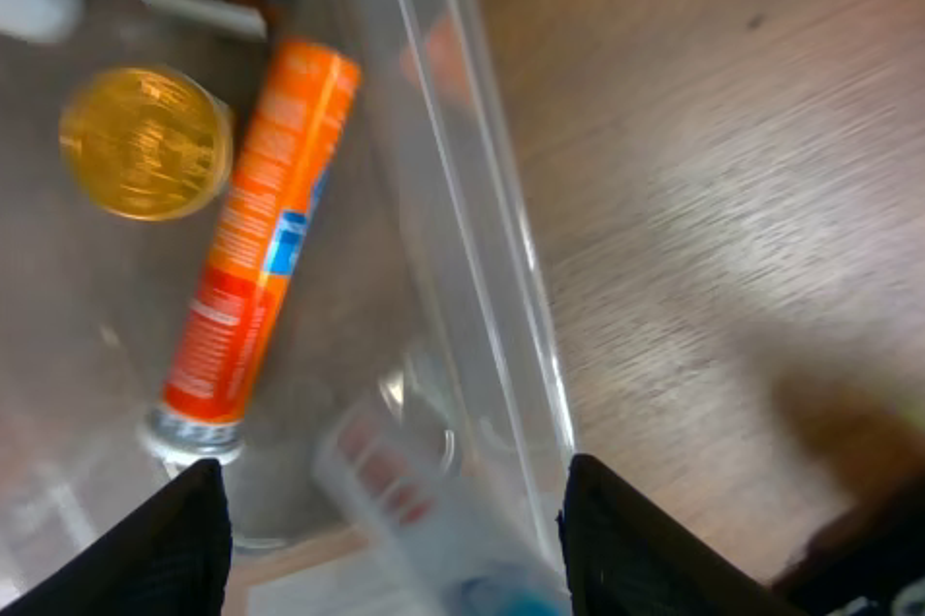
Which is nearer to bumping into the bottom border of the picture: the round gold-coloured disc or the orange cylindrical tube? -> the orange cylindrical tube
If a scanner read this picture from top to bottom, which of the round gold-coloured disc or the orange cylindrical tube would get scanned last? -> the orange cylindrical tube
